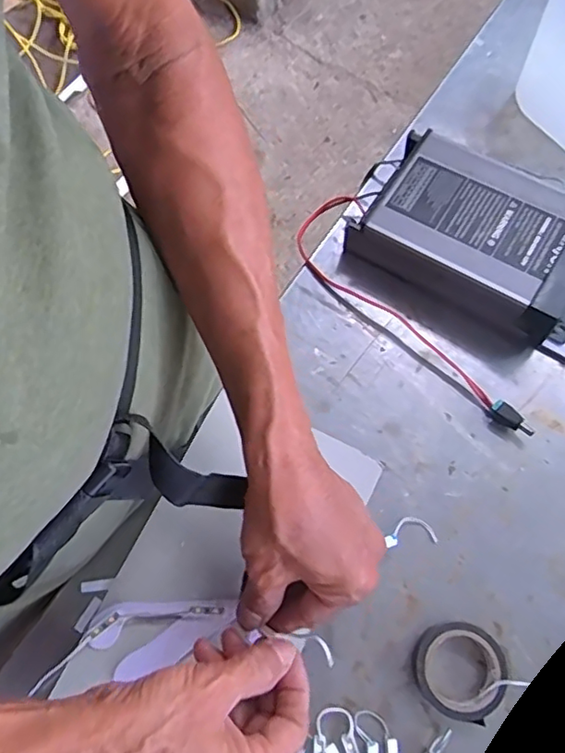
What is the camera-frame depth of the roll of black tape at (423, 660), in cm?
38.2
